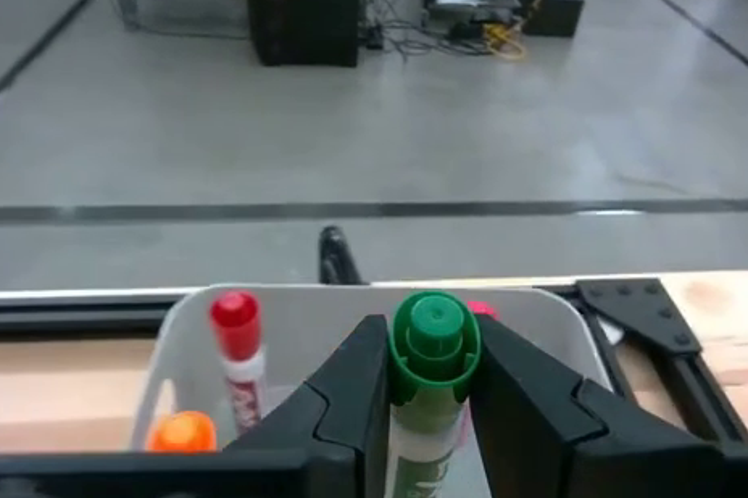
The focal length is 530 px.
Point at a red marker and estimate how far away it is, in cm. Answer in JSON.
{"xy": [237, 353], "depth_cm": 19.8}
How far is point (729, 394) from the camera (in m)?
0.319
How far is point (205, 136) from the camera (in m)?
2.005
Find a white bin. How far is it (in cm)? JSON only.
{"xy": [181, 353], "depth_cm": 23.9}
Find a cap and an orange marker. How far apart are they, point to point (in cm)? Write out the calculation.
Cap: at (436, 340), depth ≈ 8.9 cm
Orange marker: at (181, 434), depth ≈ 15.3 cm
Gap in the image plane ≈ 7.9 cm
Depth gap = 15.3 − 8.9 = 6.4 cm
Total distance = √(gap in the image plane² + depth gap²) = √(7.9² + 6.4²) = 10.2 cm
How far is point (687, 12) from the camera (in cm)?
338.3
